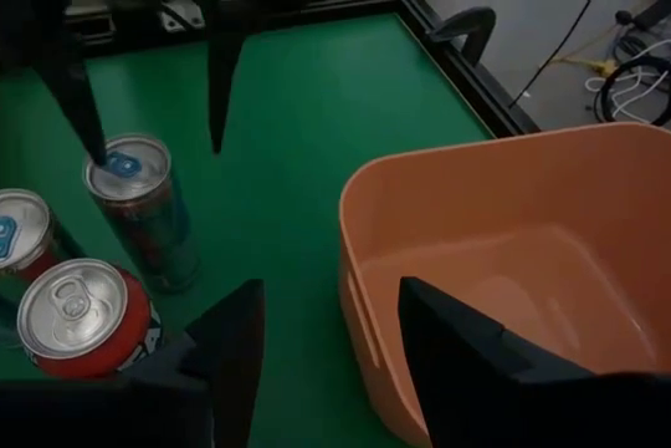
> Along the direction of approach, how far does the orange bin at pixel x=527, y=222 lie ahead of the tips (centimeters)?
25.3
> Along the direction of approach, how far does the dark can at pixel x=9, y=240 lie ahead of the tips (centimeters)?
10.1
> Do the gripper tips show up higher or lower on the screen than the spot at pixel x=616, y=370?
higher
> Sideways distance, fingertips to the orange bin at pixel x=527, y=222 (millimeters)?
right by 214
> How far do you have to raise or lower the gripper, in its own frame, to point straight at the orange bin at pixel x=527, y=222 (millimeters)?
down by 71
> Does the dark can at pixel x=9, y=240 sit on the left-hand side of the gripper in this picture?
yes
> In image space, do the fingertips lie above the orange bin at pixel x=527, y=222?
no
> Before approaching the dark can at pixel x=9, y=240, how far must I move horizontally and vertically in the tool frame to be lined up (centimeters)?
left by 15.7, down by 2.7
